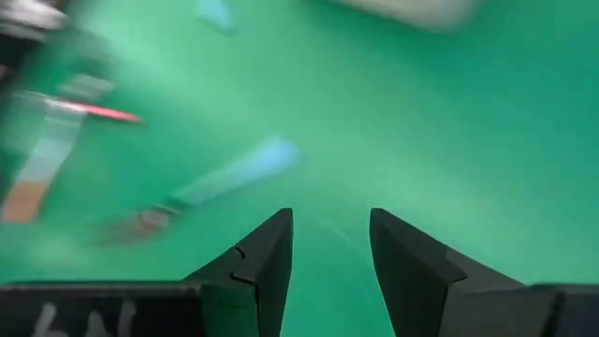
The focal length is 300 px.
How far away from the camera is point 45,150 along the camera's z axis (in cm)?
40.1

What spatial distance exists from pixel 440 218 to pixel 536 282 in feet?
0.211

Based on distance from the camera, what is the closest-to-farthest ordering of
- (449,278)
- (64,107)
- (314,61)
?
1. (449,278)
2. (314,61)
3. (64,107)

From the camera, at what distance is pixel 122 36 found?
1.390ft

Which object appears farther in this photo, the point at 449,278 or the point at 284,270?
the point at 284,270

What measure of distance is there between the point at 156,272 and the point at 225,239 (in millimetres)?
80

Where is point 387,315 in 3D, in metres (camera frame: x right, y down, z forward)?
(0.058, 0.099, 0.205)

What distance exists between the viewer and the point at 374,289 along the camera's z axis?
214 mm

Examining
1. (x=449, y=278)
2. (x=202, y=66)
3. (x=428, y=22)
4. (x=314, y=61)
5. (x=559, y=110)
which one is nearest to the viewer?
(x=449, y=278)

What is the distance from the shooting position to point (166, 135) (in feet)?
1.100

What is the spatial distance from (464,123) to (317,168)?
118 mm

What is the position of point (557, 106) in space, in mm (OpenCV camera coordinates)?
(175, -44, 206)

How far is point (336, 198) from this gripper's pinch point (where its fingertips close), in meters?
0.135

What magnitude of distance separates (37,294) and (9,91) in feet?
1.933

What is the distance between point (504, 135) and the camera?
0.697ft

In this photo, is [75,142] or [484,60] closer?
[484,60]

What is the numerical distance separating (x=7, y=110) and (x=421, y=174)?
0.587m

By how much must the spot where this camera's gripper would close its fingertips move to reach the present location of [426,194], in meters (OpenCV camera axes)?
(0.079, -0.001, 0.111)

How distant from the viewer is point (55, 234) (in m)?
0.352

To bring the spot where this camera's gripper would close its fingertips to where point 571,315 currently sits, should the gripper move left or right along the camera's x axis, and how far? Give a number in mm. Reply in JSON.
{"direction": "right", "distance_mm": 20}

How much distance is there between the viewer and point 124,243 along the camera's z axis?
310mm

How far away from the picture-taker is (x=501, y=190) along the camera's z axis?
203mm

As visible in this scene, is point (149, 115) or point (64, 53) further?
point (64, 53)

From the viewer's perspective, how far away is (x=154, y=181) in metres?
0.321

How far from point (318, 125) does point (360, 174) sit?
6.0cm

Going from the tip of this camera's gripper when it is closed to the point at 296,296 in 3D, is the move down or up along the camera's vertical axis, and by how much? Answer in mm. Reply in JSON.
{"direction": "down", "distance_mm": 78}

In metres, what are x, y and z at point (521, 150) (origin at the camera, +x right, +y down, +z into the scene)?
(0.150, -0.014, 0.206)
